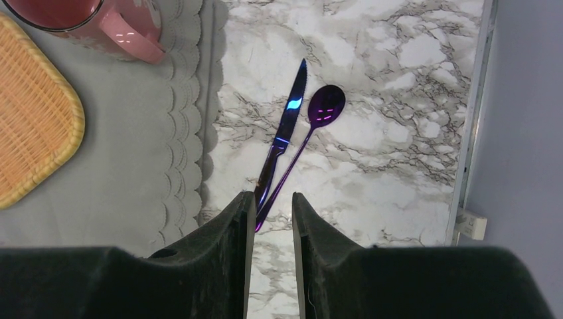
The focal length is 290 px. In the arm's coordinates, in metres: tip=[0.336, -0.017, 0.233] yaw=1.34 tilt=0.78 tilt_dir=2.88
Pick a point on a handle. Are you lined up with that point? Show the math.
Handle: pixel (145, 49)
Going straight down, the gripper lands at: (274, 160)
Error right in the picture ≈ -0.110 m
Error up in the picture ≈ 0.108 m
Picture right, in the arm's axes = (cos(yaw), sin(yaw)) = (cos(1.34), sin(1.34)) = (0.229, 0.973)
Picture up, in the arm's axes = (-sin(yaw), cos(yaw)) = (-0.973, 0.229)
Move = error right × picture right + error up × picture up = -0.110 × (0.229, 0.973) + 0.108 × (-0.973, 0.229) = (-0.130, -0.082) m
Target = tip + move = (0.336, -0.017) + (-0.130, -0.082) = (0.206, -0.099) m
Length of the move = √((-0.130)² + (-0.082)²) = 0.154 m
Lined up (within 0.02 m)? 0.154 ≥ 0.02, so no
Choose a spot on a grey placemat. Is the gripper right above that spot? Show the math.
Grey placemat: pixel (118, 199)
Going straight down, the gripper lands at: (274, 160)
Error right in the picture ≈ -0.195 m
Error up in the picture ≈ -0.044 m
Picture right, in the arm's axes = (cos(yaw), sin(yaw)) = (cos(1.34), sin(1.34)) = (0.229, 0.973)
Picture up, in the arm's axes = (-sin(yaw), cos(yaw)) = (-0.973, 0.229)
Move = error right × picture right + error up × picture up = -0.195 × (0.229, 0.973) + (-0.044) × (-0.973, 0.229) = (-0.002, -0.200) m
Target = tip + move = (0.336, -0.017) + (-0.002, -0.200) = (0.334, -0.217) m
Length of the move = √((-0.002)² + (-0.200)²) = 0.200 m
Lined up (within 0.02 m)? 0.200 ≥ 0.02, so no
